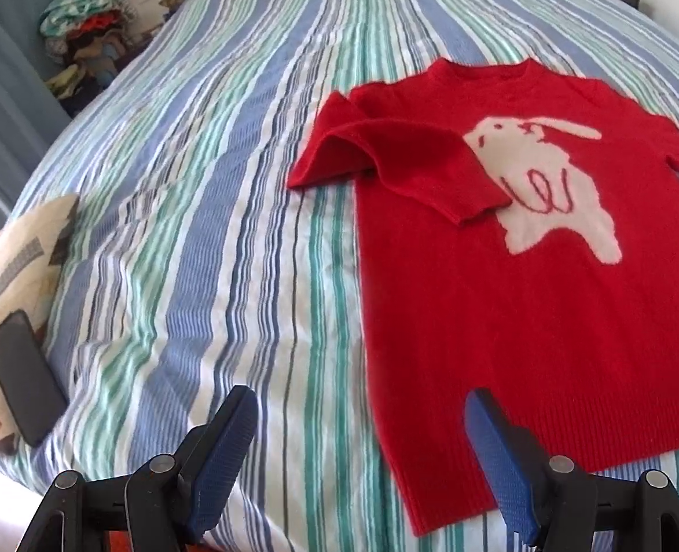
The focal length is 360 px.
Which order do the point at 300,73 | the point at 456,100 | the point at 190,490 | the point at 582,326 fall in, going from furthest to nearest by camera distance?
1. the point at 300,73
2. the point at 456,100
3. the point at 582,326
4. the point at 190,490

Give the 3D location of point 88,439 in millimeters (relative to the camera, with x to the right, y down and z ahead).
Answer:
(-205, 126, 211)

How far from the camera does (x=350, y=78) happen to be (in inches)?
16.56

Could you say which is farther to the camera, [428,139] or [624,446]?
[428,139]

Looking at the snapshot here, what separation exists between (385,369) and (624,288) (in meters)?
0.177

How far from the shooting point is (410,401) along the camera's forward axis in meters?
0.194

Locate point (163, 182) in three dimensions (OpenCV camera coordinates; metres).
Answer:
(-0.214, -0.115, 0.387)

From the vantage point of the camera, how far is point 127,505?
0.056 metres

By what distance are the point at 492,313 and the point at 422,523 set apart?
5.28 inches

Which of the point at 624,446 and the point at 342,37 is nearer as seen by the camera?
the point at 624,446

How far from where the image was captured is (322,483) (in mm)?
176

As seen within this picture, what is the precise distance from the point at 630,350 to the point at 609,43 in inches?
23.18

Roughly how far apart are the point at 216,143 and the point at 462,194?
0.300 metres

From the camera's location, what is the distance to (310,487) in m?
0.176

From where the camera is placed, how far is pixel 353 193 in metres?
0.291

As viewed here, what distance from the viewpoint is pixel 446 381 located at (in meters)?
0.197

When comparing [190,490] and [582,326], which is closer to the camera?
[190,490]

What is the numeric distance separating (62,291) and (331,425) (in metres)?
0.363

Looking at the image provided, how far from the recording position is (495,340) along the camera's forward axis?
20.2cm

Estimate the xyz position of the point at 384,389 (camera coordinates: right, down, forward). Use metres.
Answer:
(0.026, 0.066, 0.200)

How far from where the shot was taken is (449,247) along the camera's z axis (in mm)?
244

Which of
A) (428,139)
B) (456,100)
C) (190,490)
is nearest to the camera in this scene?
(190,490)

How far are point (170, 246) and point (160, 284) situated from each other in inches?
1.70
